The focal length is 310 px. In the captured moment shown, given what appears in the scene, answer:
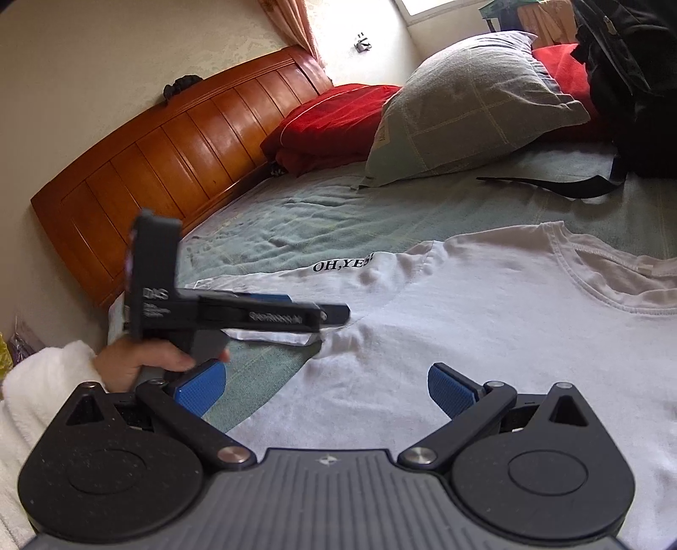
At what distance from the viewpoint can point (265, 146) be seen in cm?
109.8

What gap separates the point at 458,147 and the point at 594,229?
283 millimetres

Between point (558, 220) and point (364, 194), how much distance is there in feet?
1.23

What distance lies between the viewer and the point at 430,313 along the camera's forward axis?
25.0cm

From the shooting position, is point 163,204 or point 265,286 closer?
point 265,286

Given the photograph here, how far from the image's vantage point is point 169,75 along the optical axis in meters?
1.02

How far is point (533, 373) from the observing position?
6.38 inches

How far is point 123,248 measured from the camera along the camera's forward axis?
3.320 feet

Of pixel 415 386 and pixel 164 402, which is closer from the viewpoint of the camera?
pixel 164 402

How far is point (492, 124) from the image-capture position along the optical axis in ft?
1.27

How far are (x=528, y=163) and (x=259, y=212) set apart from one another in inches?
26.83

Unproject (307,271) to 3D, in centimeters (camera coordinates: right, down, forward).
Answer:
(-2.7, -2.6, 42.9)

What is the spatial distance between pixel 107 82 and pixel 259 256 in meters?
1.20

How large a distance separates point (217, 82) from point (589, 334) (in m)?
1.51

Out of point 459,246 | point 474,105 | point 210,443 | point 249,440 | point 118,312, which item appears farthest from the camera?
point 118,312

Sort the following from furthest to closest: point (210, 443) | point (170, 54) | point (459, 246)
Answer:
1. point (170, 54)
2. point (459, 246)
3. point (210, 443)

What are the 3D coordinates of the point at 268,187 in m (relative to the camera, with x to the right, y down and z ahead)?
(-0.221, -0.386, 1.125)

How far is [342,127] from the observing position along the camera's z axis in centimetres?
78.9

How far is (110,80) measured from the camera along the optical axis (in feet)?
2.87

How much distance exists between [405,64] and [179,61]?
1640 millimetres

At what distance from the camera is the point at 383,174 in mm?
576

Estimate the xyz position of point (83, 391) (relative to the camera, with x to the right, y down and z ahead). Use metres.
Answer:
(-0.074, 0.031, 0.071)

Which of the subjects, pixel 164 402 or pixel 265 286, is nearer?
pixel 164 402
